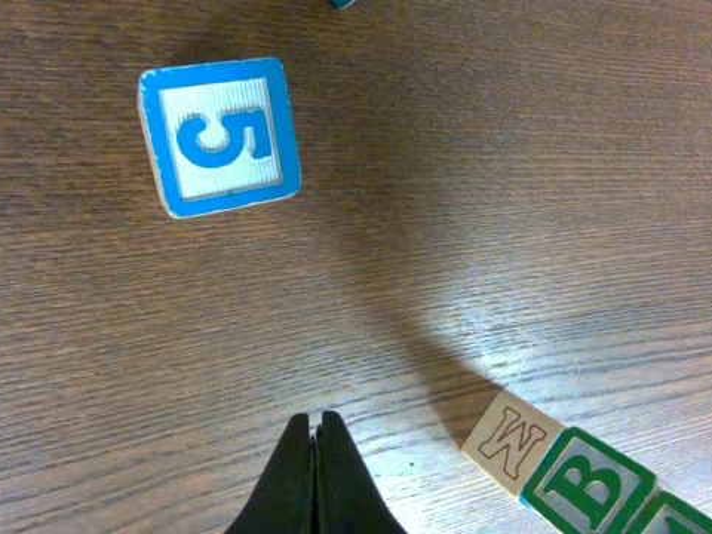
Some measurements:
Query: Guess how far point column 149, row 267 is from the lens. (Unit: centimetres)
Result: about 12.8 centimetres
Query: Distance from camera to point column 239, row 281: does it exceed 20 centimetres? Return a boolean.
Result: false
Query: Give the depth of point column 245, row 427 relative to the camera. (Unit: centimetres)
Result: about 15.0 centimetres
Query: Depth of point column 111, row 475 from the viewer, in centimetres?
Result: about 13.5 centimetres
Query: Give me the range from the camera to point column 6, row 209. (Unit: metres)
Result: about 0.112 metres
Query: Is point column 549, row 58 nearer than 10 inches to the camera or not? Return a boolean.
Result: true
